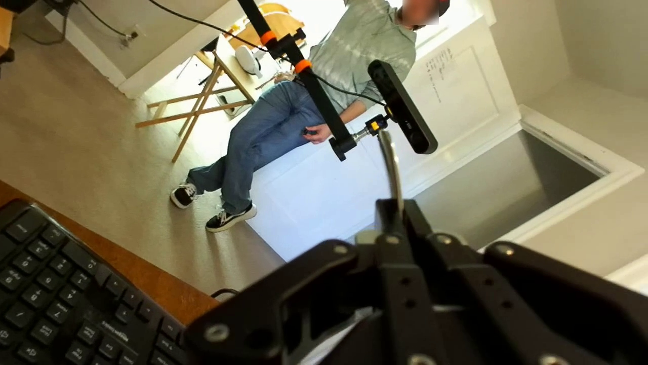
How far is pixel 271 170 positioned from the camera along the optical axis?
2.50 metres

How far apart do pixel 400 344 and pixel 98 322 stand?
303mm

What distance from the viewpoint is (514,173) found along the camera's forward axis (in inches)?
108.85

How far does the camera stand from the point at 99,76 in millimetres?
2035

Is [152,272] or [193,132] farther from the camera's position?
[193,132]

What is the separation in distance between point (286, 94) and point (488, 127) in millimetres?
1414

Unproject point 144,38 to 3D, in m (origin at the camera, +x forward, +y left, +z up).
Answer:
(2.096, 1.030, 0.820)

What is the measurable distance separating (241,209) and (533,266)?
2.10 m

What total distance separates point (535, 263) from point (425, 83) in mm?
2306

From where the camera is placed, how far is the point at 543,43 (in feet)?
7.55

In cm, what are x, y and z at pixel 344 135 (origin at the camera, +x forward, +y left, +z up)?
(61.1, -2.9, 7.9)

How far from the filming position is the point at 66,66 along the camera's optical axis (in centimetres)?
182.8

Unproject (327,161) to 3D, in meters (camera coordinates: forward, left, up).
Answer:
(2.517, -0.007, 0.148)

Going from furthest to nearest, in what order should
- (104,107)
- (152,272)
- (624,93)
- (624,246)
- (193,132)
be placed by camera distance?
(193,132)
(624,93)
(104,107)
(624,246)
(152,272)

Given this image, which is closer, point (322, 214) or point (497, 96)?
point (497, 96)

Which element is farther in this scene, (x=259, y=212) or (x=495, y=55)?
(x=259, y=212)

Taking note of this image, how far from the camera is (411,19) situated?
1.71 meters

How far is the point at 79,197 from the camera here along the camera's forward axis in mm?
1427

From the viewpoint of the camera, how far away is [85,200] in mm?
1447

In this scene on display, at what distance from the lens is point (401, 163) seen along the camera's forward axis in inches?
101.28

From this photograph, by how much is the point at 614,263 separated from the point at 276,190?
1.89m

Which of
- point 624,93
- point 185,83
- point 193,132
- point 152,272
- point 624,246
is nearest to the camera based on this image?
point 152,272

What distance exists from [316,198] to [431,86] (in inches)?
42.20
